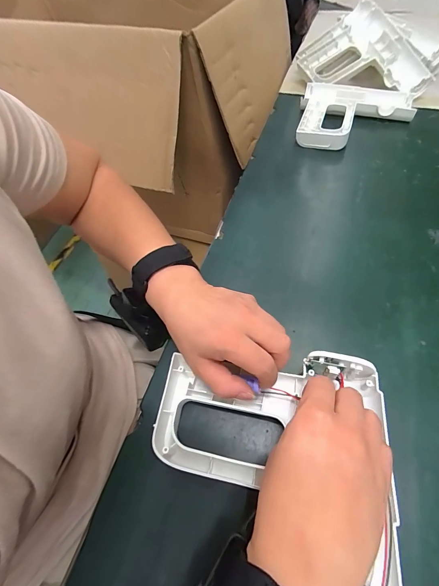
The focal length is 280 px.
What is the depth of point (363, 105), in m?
0.49
